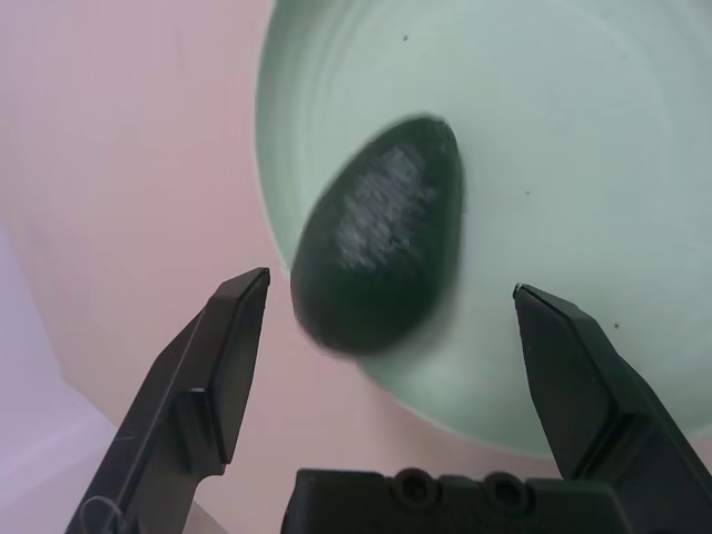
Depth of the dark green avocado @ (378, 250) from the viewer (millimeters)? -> 135 millimeters
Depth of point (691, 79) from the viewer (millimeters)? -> 105 millimeters
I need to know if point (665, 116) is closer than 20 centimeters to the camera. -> Yes
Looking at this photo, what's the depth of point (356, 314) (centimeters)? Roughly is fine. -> 15 centimeters
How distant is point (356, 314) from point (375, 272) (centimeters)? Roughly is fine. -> 2 centimeters
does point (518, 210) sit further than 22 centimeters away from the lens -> No
